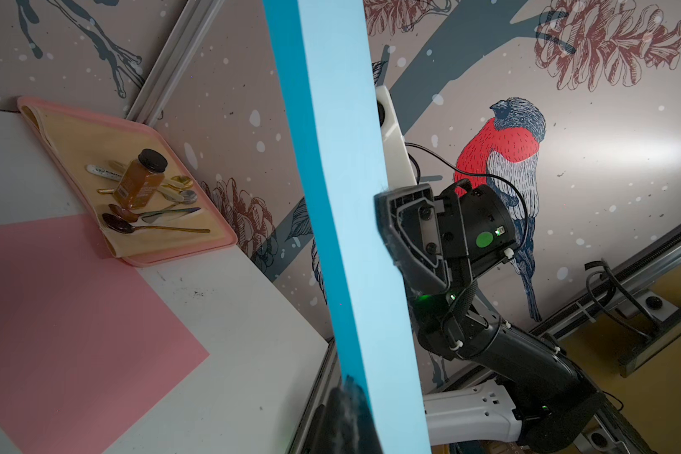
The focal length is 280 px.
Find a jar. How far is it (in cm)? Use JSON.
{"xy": [142, 178], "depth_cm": 49.2}
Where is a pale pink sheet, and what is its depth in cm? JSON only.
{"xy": [67, 345], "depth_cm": 33.4}
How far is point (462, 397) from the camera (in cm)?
37.0
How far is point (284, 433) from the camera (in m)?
0.47
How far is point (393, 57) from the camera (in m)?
0.58
